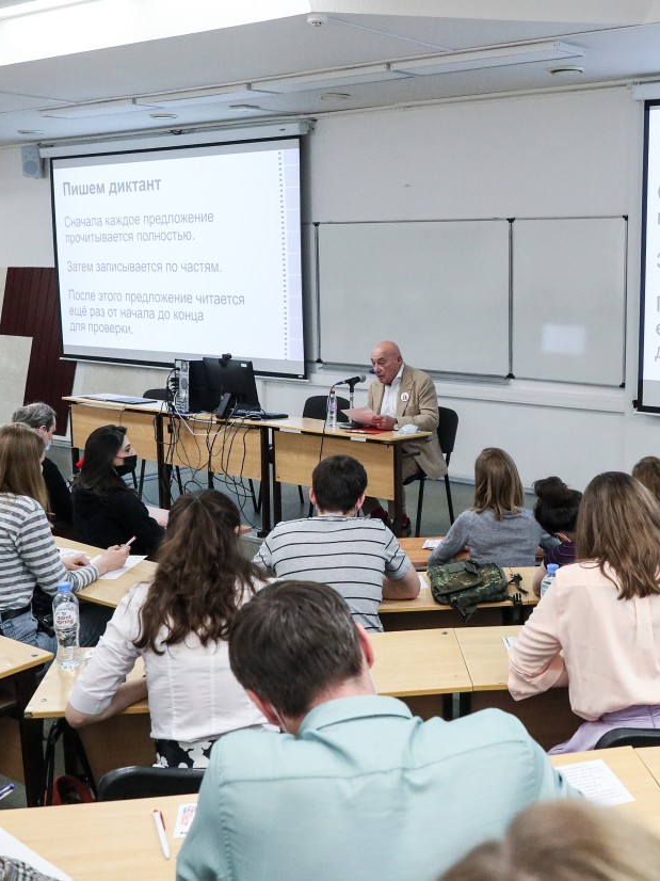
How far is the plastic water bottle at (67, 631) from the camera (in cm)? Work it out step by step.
Endpoints: (63, 581), (69, 671)
Real size ≈ 29.0 cm
Size in pixels = √((69 - 63)² + (671 - 581)²) = 90 px
Focal length ≈ 970 px
Depth = focal length · real size / size in pixels = 970 · 29.0 / 90 = 312.6 cm
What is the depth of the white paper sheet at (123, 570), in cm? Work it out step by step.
Endpoints: (100, 579), (146, 555)
Real size ≈ 22.5 cm
Size in pixels = √((146 - 100)² + (579 - 555)²) = 52 px
Depth = focal length · real size / size in pixels = 970 · 22.5 / 52 = 419.7 cm
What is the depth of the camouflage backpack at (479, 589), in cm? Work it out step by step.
Endpoints: (431, 594), (520, 577)
Real size ≈ 33.9 cm
Size in pixels = √((520 - 431)² + (594 - 577)²) = 91 px
Depth = focal length · real size / size in pixels = 970 · 33.9 / 91 = 361.4 cm
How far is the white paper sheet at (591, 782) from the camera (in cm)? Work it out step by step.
Endpoints: (557, 769), (635, 799)
Real size ≈ 19.1 cm
Size in pixels = √((635 - 557)² + (799 - 769)²) = 84 px
Depth = focal length · real size / size in pixels = 970 · 19.1 / 84 = 220.6 cm
